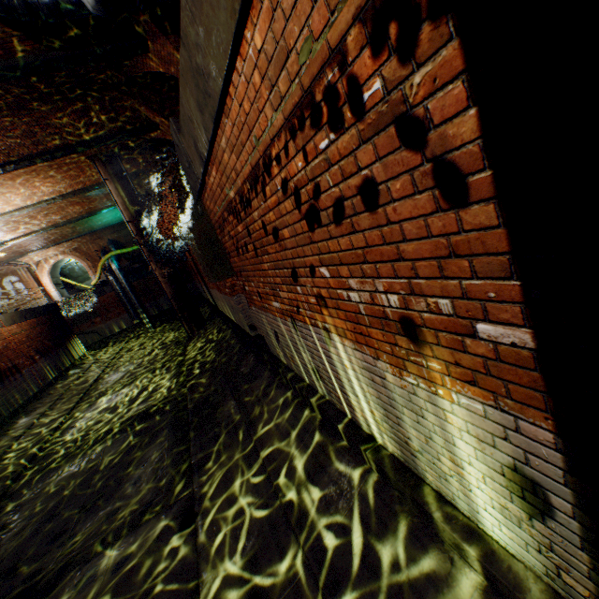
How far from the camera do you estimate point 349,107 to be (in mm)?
1376

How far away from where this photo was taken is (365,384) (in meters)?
2.78

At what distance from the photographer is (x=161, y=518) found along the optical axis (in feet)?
15.1

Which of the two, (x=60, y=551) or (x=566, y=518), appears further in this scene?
(x=60, y=551)

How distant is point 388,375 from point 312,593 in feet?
7.22

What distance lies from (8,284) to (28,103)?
2539 centimetres

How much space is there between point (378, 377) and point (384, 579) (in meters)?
1.62

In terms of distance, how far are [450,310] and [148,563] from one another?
495 centimetres

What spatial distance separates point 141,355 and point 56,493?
1142cm

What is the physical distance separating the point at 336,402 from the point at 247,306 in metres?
4.83

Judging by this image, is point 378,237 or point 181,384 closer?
point 378,237

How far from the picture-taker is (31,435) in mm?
11078

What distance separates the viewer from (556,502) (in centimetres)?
139

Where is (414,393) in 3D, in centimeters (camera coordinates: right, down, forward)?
(79, 65, 207)

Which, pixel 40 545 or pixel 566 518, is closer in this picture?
pixel 566 518

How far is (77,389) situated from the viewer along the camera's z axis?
608 inches

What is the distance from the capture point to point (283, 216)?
2.65 m

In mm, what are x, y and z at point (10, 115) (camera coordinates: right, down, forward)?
(-9151, -5829, 9492)

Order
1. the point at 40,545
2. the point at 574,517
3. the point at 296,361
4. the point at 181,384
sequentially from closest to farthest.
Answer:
the point at 574,517 → the point at 296,361 → the point at 40,545 → the point at 181,384

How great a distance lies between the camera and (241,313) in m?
8.58

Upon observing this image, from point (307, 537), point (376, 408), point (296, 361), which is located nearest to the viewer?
point (376, 408)

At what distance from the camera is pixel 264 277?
4.26 metres

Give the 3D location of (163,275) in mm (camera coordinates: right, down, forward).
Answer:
(-7154, -1254, 15734)
